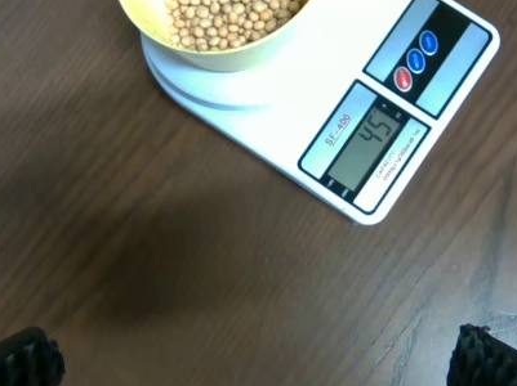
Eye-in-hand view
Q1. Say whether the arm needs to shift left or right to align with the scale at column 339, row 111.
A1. right

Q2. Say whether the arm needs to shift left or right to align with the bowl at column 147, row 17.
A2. left

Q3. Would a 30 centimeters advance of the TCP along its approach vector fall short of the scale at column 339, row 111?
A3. No.

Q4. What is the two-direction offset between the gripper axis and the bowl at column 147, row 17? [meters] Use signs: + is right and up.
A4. (-0.062, 0.066)

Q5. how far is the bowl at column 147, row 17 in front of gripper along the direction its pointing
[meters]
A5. 0.189

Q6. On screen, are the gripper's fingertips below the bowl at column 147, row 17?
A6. Yes.

